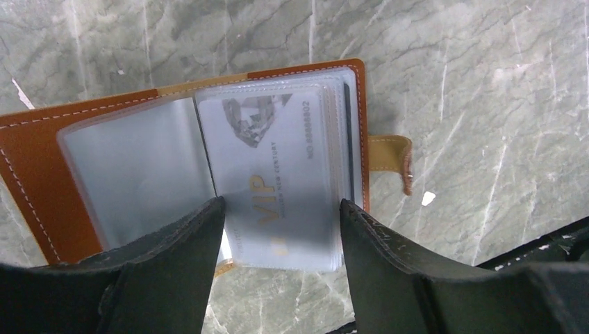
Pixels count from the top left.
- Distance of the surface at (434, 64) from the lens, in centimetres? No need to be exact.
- Depth: 16 centimetres.
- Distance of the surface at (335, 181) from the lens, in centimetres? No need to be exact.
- Depth: 14 centimetres.
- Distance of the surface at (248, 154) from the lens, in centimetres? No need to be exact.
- Depth: 14 centimetres.
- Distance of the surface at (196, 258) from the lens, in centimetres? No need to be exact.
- Depth: 11 centimetres.
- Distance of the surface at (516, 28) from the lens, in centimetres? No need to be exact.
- Depth: 16 centimetres.
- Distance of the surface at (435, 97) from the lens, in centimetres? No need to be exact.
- Depth: 17 centimetres.
